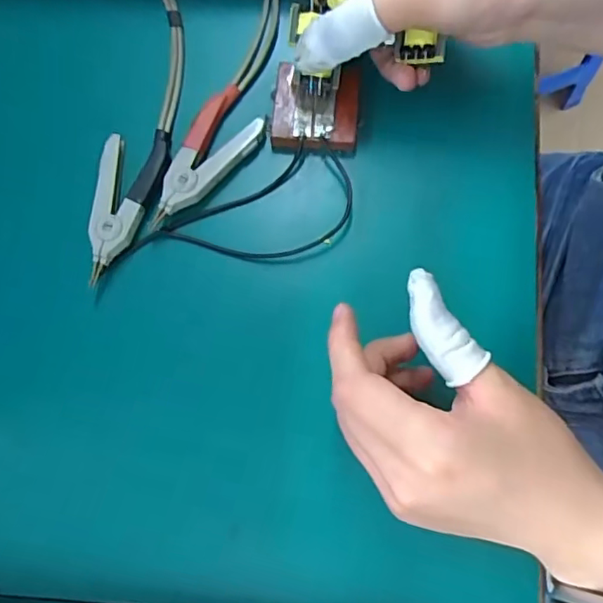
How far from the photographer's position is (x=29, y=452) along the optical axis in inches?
13.31

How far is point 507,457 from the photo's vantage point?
0.738 feet

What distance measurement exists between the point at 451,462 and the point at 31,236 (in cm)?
33.1

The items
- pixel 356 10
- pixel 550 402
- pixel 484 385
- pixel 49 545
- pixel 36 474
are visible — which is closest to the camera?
pixel 484 385

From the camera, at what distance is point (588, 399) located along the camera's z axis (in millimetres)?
366

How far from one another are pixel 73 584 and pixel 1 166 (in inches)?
10.83

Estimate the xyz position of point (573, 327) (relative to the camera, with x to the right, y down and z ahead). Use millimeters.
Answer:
(190, 18, 384)

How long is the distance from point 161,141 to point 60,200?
0.410 feet

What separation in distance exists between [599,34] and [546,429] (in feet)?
0.640

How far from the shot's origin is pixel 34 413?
35.4 cm

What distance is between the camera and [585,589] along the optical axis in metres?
0.248

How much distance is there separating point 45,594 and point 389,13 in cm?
33.3

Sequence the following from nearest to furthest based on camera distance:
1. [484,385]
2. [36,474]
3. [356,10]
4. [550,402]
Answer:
[484,385], [356,10], [36,474], [550,402]

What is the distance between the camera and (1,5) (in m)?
0.343

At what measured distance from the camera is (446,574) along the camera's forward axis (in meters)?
0.286

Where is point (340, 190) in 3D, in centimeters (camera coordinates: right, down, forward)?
(2.3, -6.5, 32.3)

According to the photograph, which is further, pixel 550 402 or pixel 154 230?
pixel 550 402

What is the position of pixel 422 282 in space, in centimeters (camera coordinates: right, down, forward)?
(5.2, -0.8, 23.6)

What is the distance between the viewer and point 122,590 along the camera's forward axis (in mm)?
280

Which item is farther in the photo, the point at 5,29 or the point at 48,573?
the point at 5,29

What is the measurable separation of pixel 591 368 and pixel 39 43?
0.425m

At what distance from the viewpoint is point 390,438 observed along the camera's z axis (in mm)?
224

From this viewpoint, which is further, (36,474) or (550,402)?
(550,402)
